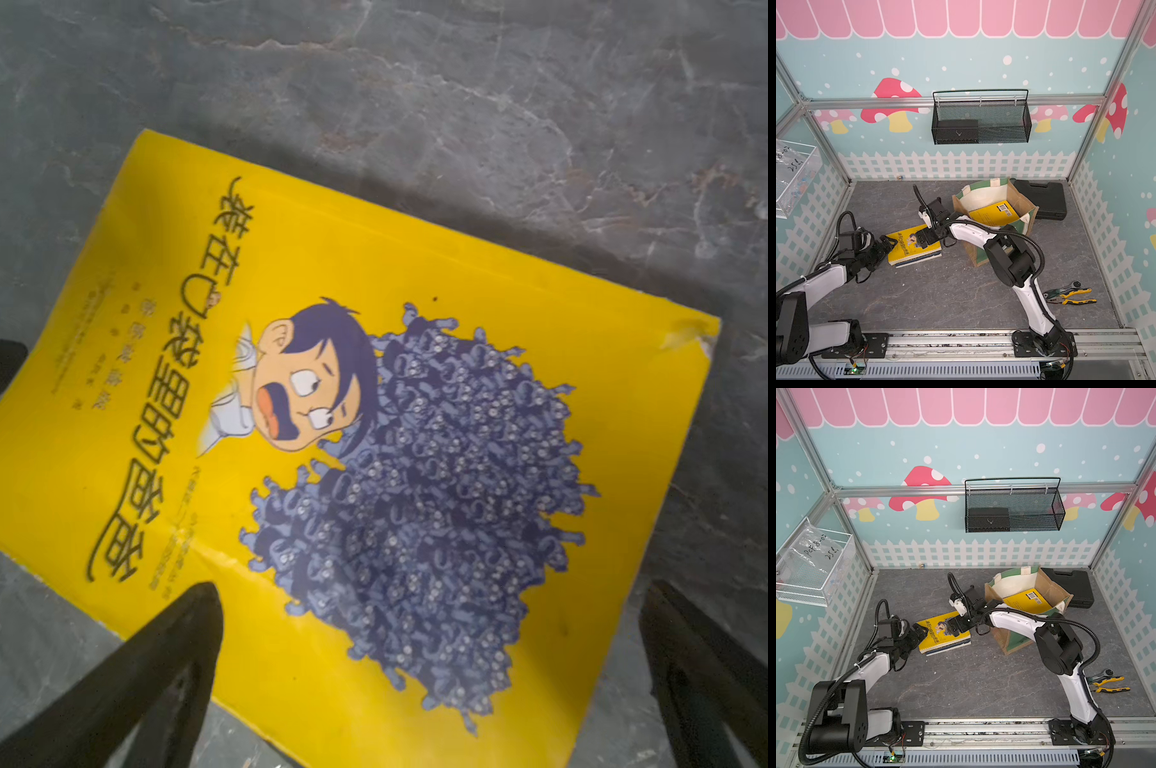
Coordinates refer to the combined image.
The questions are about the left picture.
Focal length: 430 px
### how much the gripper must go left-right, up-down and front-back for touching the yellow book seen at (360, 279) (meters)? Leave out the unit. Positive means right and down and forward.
[-0.023, -0.052, 0.068]

